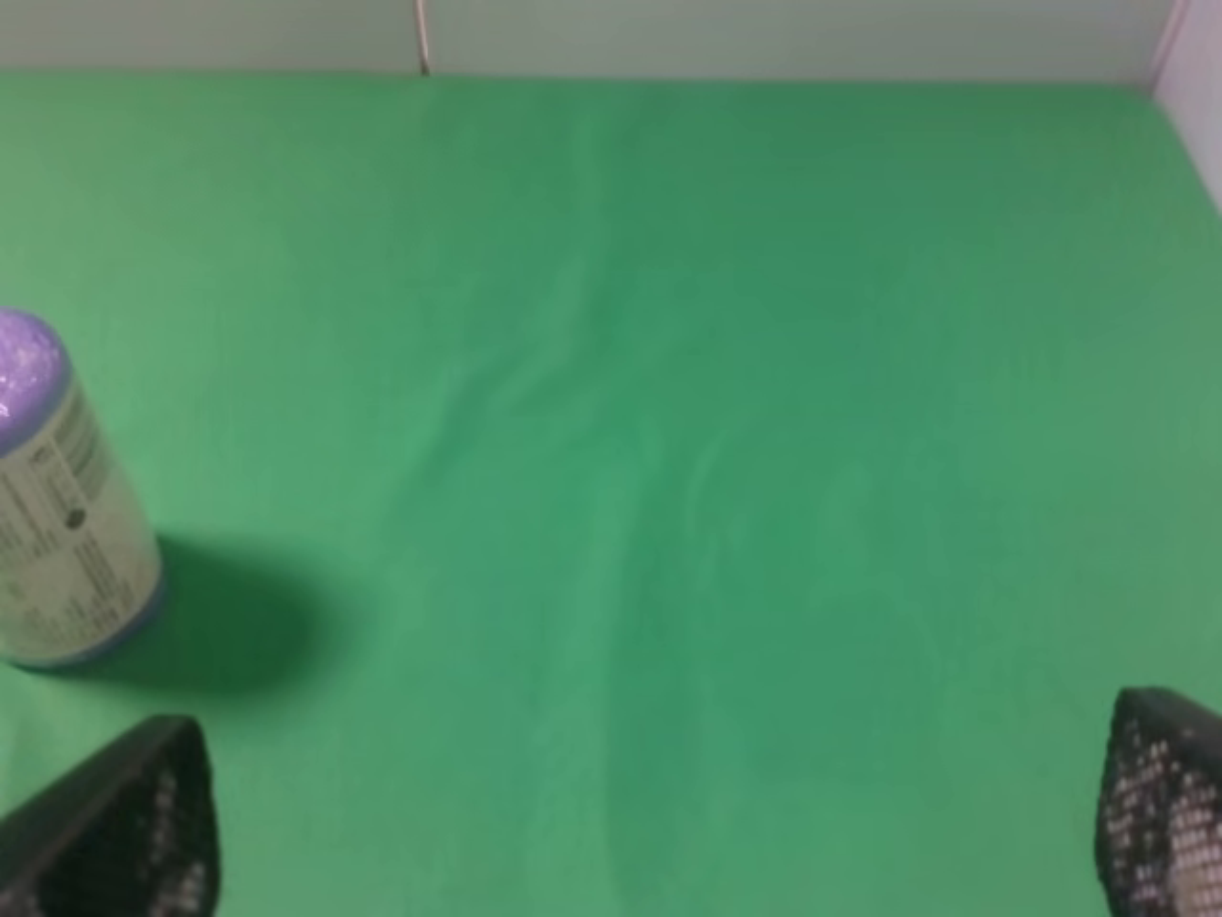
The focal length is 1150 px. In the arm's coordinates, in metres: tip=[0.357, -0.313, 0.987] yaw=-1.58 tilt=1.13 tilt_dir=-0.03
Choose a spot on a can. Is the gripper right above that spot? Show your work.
Can: pixel (58, 505)
Spot straight below the gripper: below the picture
Offset right in the picture ≈ -0.160 m
Offset up in the picture ≈ 0.167 m
Picture right, in the arm's axes = (cos(yaw), sin(yaw)) = (cos(-1.58), sin(-1.58)) = (-0.009, -1.000)
Picture up, in the arm's axes = (-sin(yaw), cos(yaw)) = (1.000, -0.009)
Move = offset right × picture right + offset up × picture up = -0.160 × (-0.009, -1.000) + 0.167 × (1.000, -0.009) = (0.168, 0.158) m
Goal = tip + move = (0.357, -0.313) + (0.168, 0.158) = (0.525, -0.155) m
Length of the move = √(0.168² + 0.158²) = 0.231 m
Lined up (within 0.02 m)? 0.231 ≥ 0.02, so no
